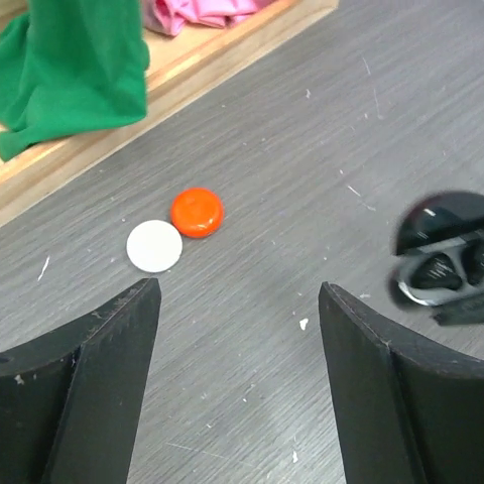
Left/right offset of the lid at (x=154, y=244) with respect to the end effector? 7.8 cm to the left or so.
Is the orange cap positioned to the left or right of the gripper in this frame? Left for the orange cap.
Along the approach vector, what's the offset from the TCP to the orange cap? About 17.7 cm.
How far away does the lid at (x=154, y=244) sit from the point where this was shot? Approximately 35.8 cm.
